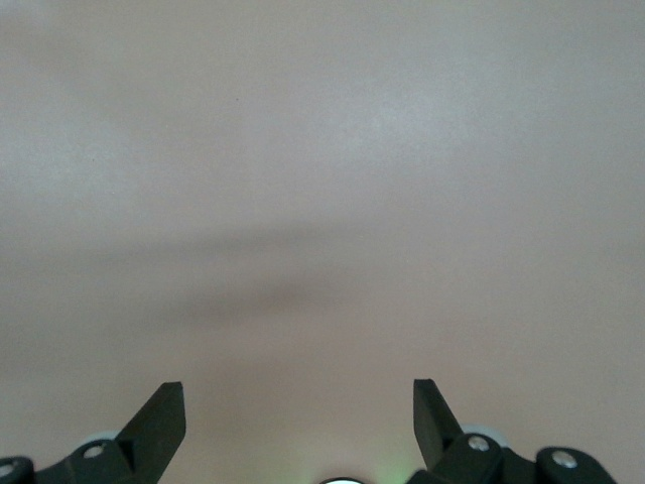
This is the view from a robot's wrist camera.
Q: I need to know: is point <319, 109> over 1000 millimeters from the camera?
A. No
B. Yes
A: A
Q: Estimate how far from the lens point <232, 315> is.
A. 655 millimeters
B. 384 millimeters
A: A
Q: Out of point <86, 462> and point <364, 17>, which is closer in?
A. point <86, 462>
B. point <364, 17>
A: A
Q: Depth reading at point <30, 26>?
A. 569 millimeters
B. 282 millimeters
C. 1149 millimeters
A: A
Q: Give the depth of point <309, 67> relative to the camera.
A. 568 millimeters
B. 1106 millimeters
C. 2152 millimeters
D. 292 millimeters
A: A
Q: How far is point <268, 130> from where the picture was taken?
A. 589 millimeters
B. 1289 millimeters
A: A
